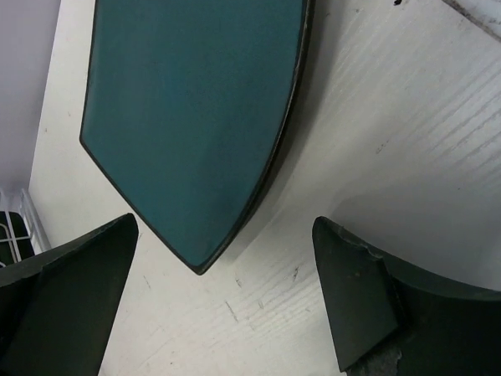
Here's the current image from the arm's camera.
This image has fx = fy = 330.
Looking at this shot, is the dish rack at column 7, row 231 on the right side of the fingertips? Write 1 for yes and 0 for no.
0

quick one: does the dish rack at column 7, row 231 move right or left to get to the teal plate at column 196, row 62?
right

hey, quick one: if someone slid the dish rack at column 7, row 231 over to the teal plate at column 196, row 62, would it be getting closer to the camera or farther from it?
closer

is the teal plate at column 196, row 62 down or up from the dish rack at column 7, row 231 in the photo? one word answer
up

